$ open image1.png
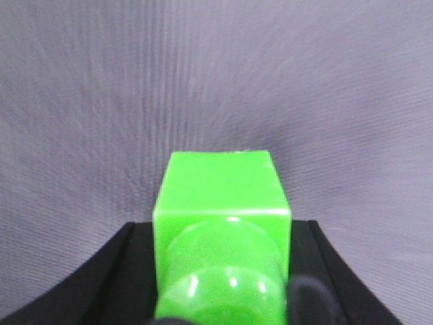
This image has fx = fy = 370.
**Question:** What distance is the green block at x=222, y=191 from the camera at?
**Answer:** Looks like 9.4 cm.

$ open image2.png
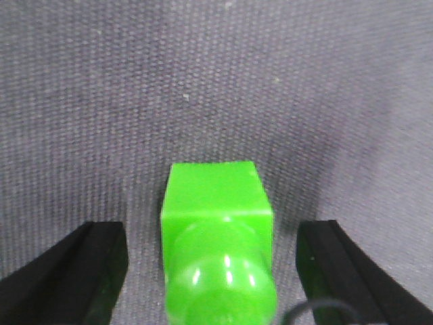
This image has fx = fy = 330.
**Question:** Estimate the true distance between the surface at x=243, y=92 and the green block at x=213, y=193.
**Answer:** About 3.5 cm apart.

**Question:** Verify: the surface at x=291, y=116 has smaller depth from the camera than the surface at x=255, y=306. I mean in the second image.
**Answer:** no

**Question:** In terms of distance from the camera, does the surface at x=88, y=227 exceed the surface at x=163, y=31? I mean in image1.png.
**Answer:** yes

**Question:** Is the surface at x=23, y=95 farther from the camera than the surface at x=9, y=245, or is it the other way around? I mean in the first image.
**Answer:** The surface at x=9, y=245 sits farther back.

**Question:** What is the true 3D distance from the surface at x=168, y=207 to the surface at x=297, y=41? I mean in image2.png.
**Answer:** They're about 6.5 cm apart.

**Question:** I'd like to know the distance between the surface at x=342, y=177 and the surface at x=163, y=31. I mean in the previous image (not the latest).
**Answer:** ~8.4 cm

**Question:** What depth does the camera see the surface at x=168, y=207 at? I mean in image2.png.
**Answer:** It's 9.3 cm away.

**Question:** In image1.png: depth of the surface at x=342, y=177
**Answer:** I'd say 14.0 cm.

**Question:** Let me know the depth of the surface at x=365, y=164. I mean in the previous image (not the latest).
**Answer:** Approximately 13.8 cm.

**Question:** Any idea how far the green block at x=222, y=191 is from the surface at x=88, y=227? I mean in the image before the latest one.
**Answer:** approx 7.5 cm

